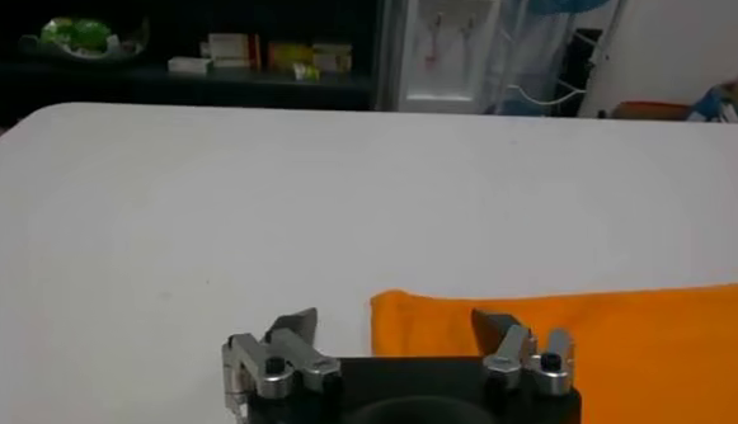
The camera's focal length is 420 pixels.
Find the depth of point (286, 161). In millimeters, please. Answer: 353 millimeters
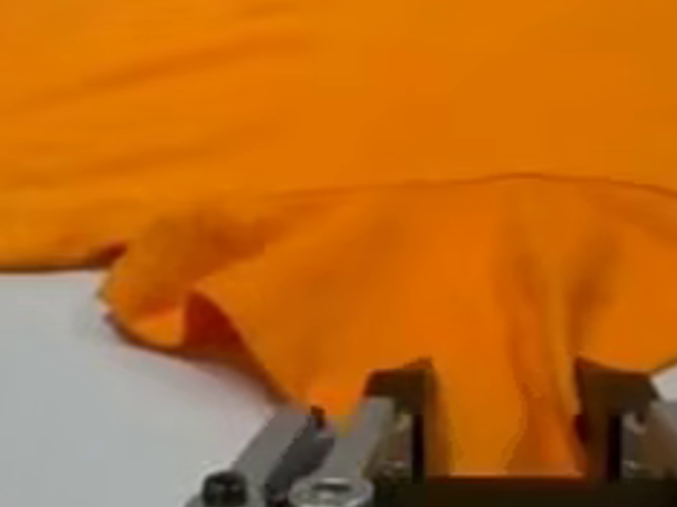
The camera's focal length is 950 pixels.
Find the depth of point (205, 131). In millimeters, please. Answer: 357 millimeters
